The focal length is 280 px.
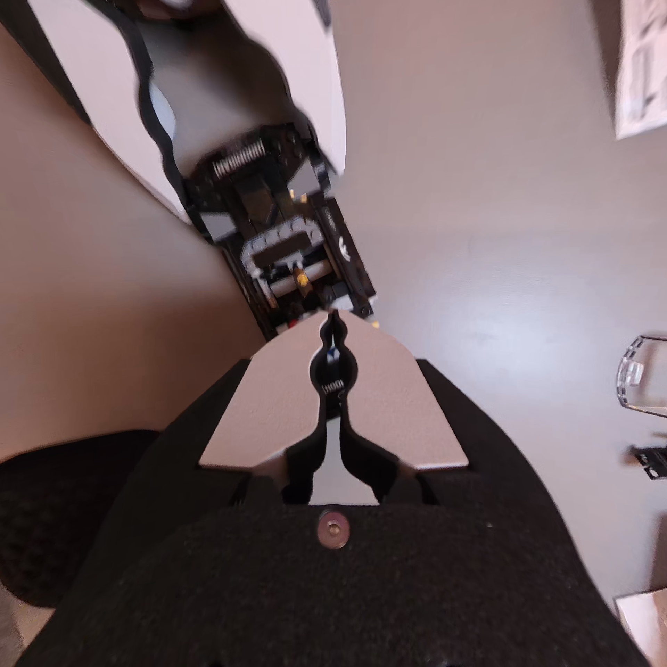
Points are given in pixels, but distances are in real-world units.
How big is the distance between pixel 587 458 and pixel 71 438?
1.206 feet

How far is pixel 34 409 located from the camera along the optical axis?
0.204m

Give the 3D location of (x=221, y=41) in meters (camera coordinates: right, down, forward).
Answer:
(-0.063, -0.164, 0.157)

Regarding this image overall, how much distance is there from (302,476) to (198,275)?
0.153 metres

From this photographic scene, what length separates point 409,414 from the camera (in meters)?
0.076

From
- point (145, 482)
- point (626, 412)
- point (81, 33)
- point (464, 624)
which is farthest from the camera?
point (626, 412)

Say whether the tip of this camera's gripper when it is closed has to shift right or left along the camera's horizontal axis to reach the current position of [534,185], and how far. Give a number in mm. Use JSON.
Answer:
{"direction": "right", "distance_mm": 116}

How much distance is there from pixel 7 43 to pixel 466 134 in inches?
10.60

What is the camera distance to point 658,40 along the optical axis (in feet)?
0.452

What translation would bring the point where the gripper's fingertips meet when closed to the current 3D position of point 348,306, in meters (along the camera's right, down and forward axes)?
(0.009, -0.007, 0.010)

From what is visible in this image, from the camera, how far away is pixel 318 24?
0.106 meters

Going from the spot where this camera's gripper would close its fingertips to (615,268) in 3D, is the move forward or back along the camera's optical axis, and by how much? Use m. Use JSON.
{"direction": "forward", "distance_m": 0.024}

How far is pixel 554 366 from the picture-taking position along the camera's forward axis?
18.1 cm

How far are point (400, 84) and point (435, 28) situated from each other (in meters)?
0.031

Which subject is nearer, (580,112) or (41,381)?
(580,112)

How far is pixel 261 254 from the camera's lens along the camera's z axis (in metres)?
0.150

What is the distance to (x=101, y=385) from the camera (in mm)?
198

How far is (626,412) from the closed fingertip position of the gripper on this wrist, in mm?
206

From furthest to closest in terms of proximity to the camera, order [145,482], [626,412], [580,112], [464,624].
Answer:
[626,412], [580,112], [145,482], [464,624]

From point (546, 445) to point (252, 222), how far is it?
0.771 feet

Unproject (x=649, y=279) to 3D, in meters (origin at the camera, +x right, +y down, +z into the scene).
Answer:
(0.190, -0.033, 0.168)

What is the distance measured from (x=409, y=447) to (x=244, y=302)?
14.6cm

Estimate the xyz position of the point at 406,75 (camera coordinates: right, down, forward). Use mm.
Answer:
(41, -143, 156)

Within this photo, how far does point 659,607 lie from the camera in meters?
0.205

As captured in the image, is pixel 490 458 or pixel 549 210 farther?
pixel 549 210

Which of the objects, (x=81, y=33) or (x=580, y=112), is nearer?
(x=81, y=33)

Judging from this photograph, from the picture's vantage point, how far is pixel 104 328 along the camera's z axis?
190 millimetres
